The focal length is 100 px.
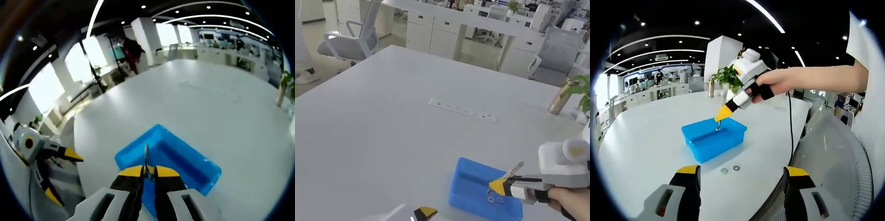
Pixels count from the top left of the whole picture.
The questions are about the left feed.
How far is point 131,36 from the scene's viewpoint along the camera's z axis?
2765mm

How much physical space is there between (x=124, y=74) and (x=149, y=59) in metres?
1.61

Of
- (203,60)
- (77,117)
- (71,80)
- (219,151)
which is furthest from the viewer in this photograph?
(71,80)

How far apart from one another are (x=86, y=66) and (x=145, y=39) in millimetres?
3005

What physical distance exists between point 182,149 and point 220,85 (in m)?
0.41

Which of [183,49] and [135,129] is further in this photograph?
[183,49]

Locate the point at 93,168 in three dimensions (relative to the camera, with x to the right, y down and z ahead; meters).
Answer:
(-0.161, 0.150, 0.226)

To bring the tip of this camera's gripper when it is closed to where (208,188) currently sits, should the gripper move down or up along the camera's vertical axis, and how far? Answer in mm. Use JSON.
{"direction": "down", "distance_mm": 44}

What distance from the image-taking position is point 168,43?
315.4 cm

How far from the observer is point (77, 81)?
269.0 cm

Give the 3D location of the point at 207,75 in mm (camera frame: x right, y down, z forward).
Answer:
(347, -245, 463)

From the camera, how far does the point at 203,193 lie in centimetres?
9.5

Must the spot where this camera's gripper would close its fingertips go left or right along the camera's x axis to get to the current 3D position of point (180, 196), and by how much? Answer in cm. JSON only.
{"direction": "right", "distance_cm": 1.7}

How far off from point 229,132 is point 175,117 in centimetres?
17.4

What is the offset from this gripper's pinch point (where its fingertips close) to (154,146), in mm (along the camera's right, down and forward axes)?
(11, 9, 107)

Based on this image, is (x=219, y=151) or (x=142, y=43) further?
(x=142, y=43)

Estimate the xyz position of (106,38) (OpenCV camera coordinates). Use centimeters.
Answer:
(-154.2, -289.2, 243.1)

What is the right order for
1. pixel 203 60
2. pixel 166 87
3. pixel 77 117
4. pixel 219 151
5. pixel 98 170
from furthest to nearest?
pixel 203 60 → pixel 77 117 → pixel 166 87 → pixel 98 170 → pixel 219 151

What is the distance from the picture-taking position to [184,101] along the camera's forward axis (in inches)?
13.55

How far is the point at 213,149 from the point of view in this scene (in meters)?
0.18

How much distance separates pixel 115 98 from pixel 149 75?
12.52 inches

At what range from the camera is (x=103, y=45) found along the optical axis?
100.49 inches

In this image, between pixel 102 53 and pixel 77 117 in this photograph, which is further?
pixel 102 53

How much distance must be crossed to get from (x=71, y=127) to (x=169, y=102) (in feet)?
3.19

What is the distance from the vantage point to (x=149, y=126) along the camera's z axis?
0.30 m

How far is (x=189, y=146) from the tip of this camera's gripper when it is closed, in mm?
77

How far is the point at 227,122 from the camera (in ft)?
0.73
